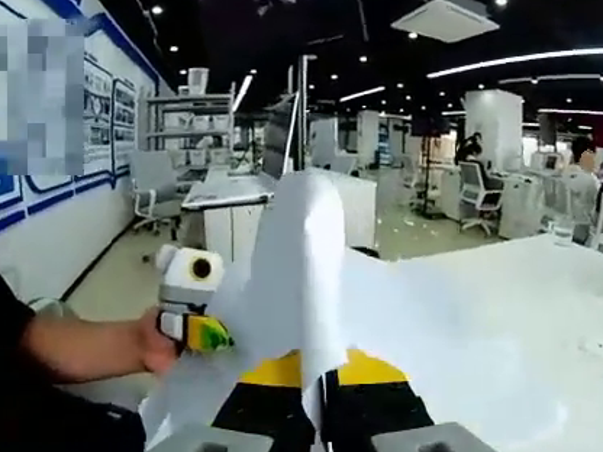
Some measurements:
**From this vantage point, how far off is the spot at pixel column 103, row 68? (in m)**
2.34

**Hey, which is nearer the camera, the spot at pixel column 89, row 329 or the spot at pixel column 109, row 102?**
spot at pixel column 89, row 329

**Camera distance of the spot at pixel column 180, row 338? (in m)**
0.30

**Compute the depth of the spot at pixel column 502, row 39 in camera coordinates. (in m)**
2.85

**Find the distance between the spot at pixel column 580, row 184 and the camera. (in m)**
1.62

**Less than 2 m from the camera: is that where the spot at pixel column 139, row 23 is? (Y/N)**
N

